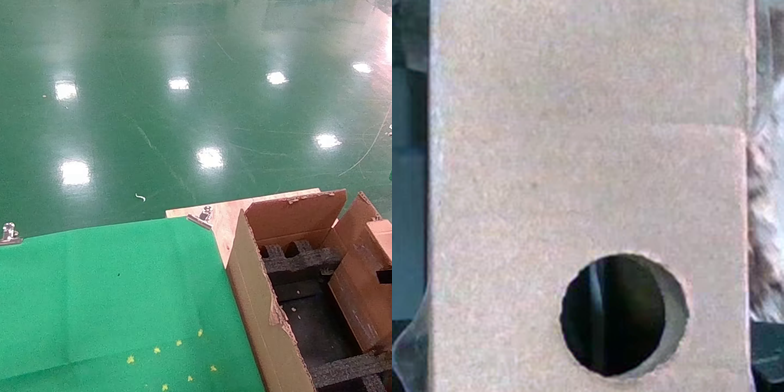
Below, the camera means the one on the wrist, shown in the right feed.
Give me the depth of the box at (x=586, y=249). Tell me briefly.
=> Looks like 11.6 centimeters.
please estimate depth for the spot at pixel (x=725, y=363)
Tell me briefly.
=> Approximately 11.9 centimeters.
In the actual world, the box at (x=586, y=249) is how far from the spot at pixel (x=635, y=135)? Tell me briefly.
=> Estimated: 1.9 centimeters.
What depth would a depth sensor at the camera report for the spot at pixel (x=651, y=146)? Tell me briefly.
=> That's 11.9 centimeters.
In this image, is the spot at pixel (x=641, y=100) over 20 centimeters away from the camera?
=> no
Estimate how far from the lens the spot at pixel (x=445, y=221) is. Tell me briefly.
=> I'd say 11.1 centimeters.
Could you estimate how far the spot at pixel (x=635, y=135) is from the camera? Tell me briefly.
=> Estimated at 11.9 centimeters.
